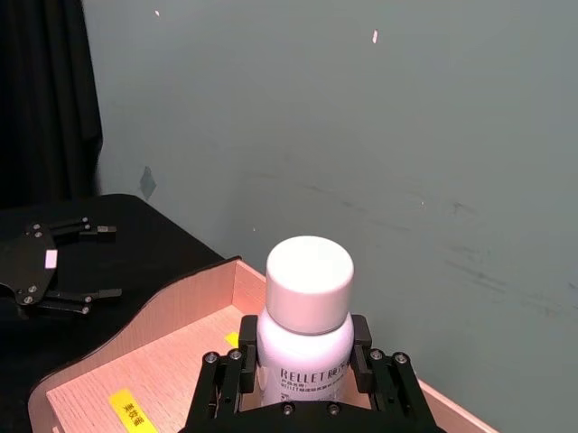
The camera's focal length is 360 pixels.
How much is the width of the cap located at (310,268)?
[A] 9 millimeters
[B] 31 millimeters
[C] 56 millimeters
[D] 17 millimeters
[B]
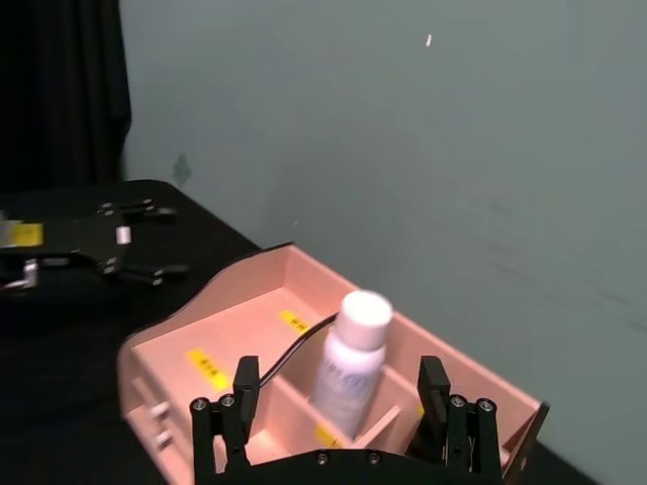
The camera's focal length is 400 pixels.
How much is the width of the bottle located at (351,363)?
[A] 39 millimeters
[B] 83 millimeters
[A]
